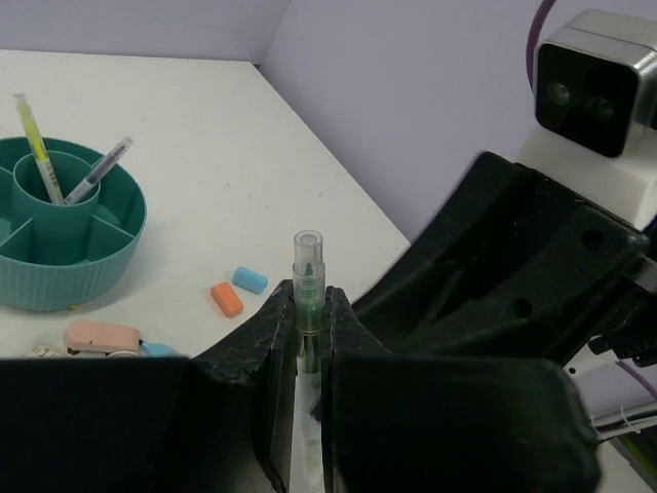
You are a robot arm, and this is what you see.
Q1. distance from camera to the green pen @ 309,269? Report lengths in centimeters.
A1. Depth: 12 cm.

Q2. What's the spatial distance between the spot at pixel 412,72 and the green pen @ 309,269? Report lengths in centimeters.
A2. Around 72 cm, point to point.

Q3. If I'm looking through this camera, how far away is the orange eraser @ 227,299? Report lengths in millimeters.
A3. I'd estimate 474 mm.

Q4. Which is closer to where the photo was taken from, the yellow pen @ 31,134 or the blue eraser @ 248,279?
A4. The yellow pen is the nearer one.

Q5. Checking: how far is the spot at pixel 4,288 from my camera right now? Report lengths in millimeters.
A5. 325 mm, roughly.

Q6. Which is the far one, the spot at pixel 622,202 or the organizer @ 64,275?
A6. The organizer @ 64,275 is the more distant one.

